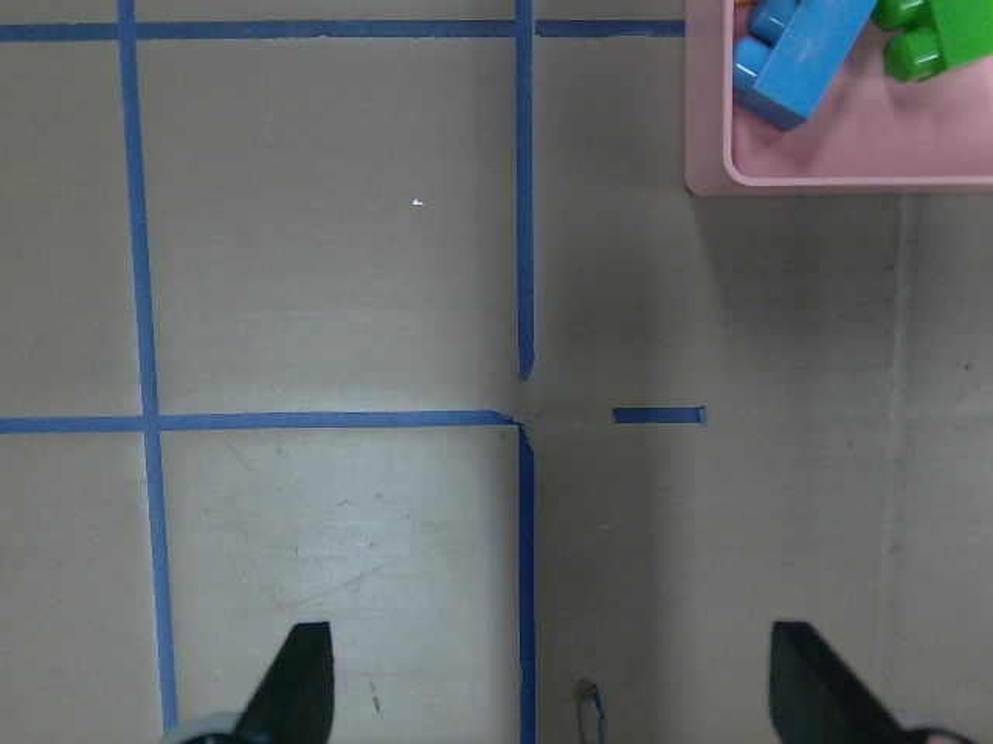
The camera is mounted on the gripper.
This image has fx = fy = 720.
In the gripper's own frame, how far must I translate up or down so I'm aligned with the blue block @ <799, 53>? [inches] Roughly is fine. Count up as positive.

8

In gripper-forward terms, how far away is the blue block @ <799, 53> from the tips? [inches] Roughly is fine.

11

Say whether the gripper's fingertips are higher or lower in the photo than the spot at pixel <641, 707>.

higher

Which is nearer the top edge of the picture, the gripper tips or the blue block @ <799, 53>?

the blue block @ <799, 53>

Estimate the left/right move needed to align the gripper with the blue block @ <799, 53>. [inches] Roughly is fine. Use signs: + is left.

-6

